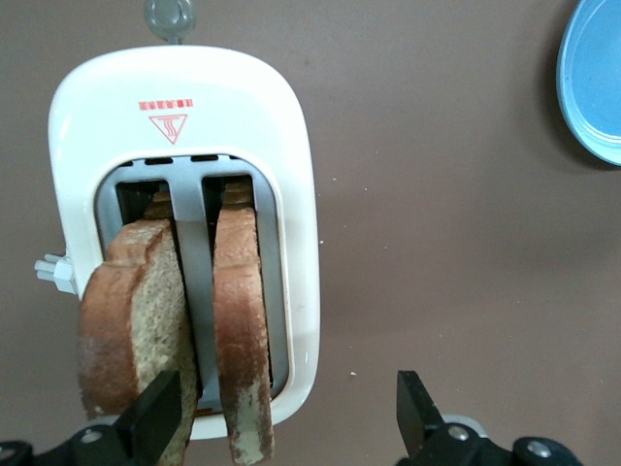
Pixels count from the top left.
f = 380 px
how to center the jaws on the bread slice? left or right, up or down, how much
A rough figure will do. Spell it out.
two centimetres to the left / four centimetres up
